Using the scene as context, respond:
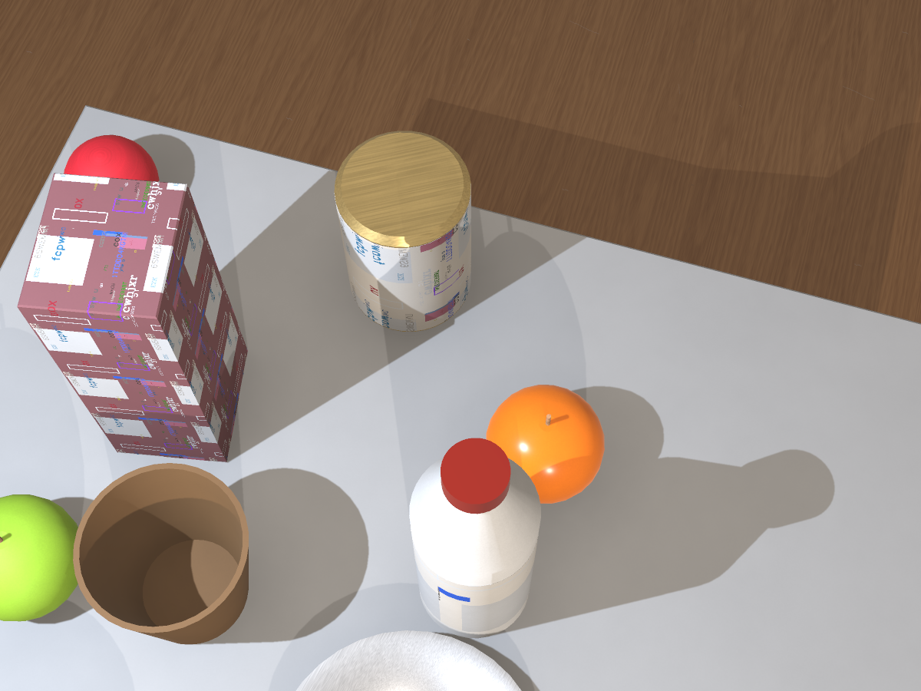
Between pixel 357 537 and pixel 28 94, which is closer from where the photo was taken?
pixel 357 537

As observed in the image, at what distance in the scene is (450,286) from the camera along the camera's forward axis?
748 millimetres

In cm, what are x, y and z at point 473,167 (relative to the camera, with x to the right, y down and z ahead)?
(1.7, -21.8, 160.1)

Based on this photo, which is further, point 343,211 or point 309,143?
point 309,143

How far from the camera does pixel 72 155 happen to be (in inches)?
30.81

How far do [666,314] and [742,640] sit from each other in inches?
7.85

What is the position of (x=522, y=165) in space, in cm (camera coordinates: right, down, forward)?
(7.6, -22.1, 160.2)

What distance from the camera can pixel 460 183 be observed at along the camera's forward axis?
2.296 ft

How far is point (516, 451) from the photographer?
69.3cm

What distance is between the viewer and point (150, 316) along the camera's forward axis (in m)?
0.582

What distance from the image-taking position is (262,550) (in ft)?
2.384

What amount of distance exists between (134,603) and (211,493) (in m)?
0.081

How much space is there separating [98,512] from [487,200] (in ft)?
3.234

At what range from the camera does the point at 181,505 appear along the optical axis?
0.692 metres

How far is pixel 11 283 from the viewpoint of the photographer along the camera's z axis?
800mm

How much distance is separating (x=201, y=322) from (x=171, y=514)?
0.365 ft

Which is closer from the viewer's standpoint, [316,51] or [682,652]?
[682,652]

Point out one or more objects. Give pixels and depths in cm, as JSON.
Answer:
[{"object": "box", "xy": [137, 315], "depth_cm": 58.2}, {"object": "bottle", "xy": [474, 538], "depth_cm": 57.6}]
